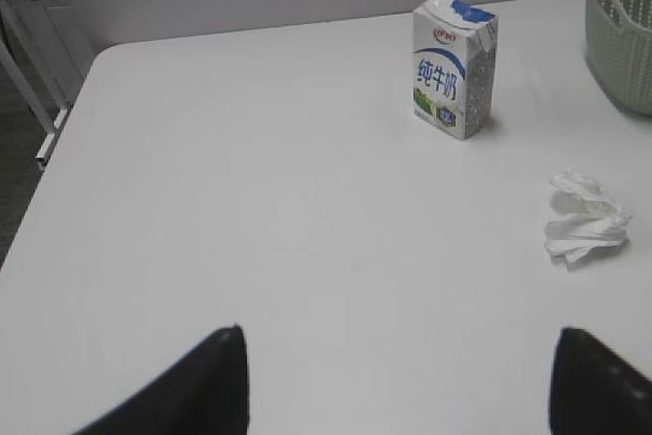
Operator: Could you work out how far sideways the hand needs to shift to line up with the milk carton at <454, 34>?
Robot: right 4.9cm
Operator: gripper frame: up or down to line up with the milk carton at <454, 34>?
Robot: up
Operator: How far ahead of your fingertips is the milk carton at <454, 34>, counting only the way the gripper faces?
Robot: roughly 36.8cm
